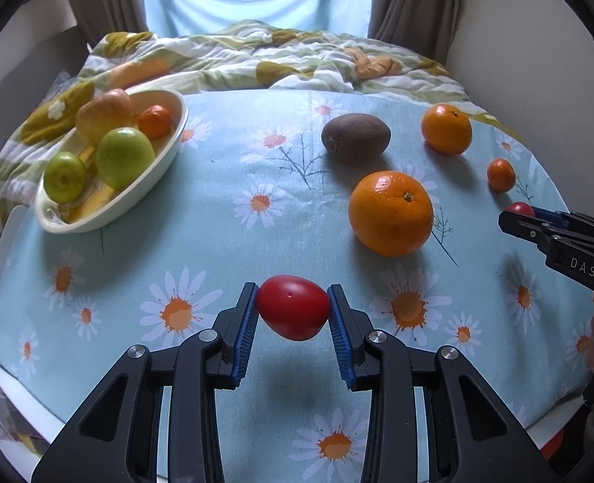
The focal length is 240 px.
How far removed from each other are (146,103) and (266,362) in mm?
301

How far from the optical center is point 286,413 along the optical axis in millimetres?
119

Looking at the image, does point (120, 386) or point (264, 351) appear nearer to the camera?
point (120, 386)

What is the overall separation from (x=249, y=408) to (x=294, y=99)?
300mm

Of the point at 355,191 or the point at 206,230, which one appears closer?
the point at 355,191

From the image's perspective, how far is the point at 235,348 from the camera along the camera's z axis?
75 millimetres

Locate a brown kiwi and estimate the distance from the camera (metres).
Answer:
(355, 138), 0.179 metres

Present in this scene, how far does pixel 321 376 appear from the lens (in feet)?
0.428

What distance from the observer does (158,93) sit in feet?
0.694

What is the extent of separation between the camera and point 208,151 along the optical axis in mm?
210

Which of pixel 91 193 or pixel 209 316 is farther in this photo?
pixel 91 193

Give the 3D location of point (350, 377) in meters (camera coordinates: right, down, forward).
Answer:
(0.017, 0.044, 0.069)

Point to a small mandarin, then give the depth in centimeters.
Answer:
[501,174], 18.2 centimeters

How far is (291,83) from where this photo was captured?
44.8 cm

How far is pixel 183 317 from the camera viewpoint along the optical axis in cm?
14.3

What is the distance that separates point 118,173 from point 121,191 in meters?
0.041

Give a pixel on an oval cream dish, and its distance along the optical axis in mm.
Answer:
[164,163], 168 mm

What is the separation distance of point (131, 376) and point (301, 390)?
4.01 inches

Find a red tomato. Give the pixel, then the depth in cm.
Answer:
(293, 311), 10.2 cm

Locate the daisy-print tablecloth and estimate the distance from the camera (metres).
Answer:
(224, 239), 0.170 metres

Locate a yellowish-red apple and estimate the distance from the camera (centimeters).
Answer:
[104,115], 16.5 centimeters

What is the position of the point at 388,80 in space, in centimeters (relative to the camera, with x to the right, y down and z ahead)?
(30.9, -53.0, 64.5)

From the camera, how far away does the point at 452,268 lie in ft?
0.536
